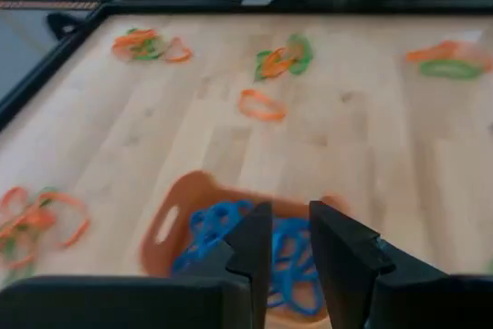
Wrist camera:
the orange basket at pixel (196,192) ahead of fingertips along the gripper's axis: 15.3 cm
side offset from the fingertips to the orange basket at pixel (196,192): 7.2 cm to the left
